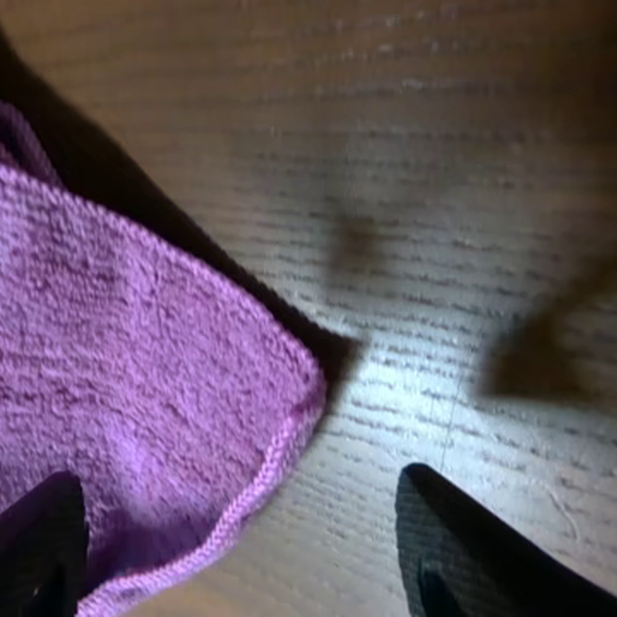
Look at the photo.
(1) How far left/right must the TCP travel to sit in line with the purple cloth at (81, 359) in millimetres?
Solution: From here, 40 millimetres left.
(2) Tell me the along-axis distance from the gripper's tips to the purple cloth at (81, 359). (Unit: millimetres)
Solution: About 57 millimetres.
